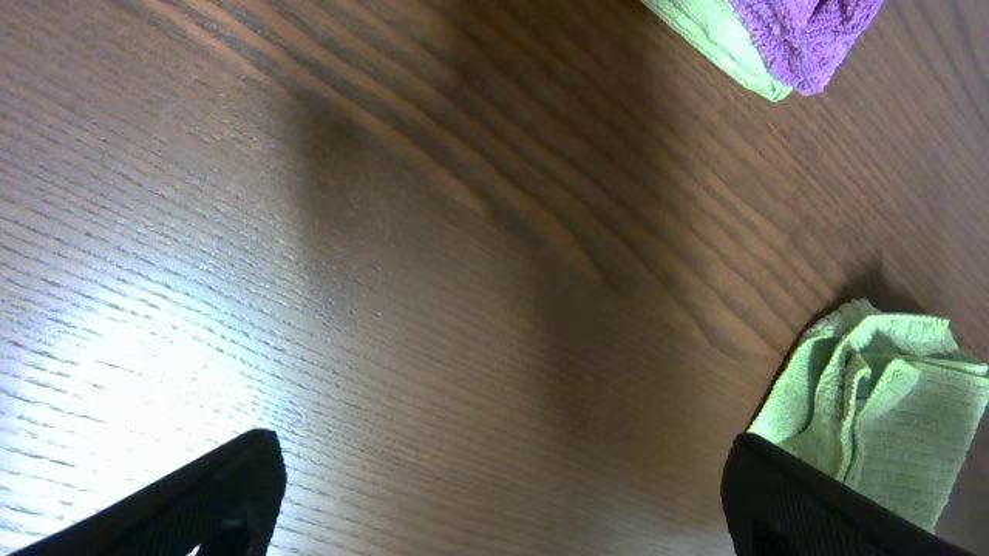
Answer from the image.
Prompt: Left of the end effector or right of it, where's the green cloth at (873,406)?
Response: right

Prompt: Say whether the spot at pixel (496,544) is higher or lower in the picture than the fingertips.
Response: lower

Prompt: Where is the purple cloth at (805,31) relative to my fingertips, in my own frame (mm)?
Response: 116 millimetres to the right, then 73 millimetres up, then 138 millimetres forward

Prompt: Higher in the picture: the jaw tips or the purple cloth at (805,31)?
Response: the purple cloth at (805,31)

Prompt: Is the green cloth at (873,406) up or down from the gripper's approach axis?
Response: down

